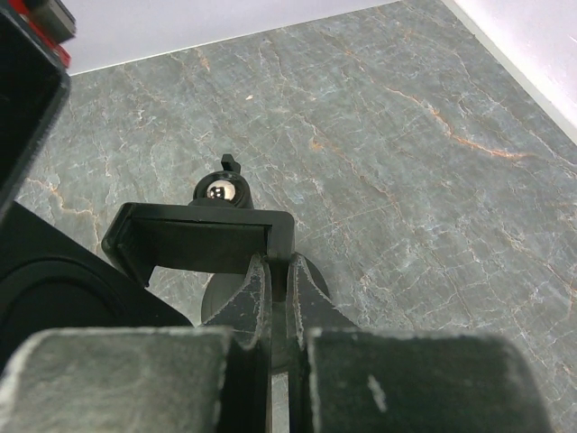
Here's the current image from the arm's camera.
Give me the range from the camera to the surface at (75, 185).
=> 0.415 meters
distance camera the surface at (105, 313)
=> 0.116 meters
what depth is the surface at (247, 124) at
=> 0.440 meters
From the surface at (76, 65), how far is the surface at (383, 293)?
=> 0.626 meters
I need to know if the surface at (41, 157) is closer than 0.62 meters to the camera. Answer yes or no.
=> yes
How much distance separates the camera from the surface at (13, 313)?
=> 0.085 meters
Depth reading at the surface at (383, 293)?
=> 0.309 meters
Distance of the surface at (76, 65) from the lens?
=> 0.599 meters
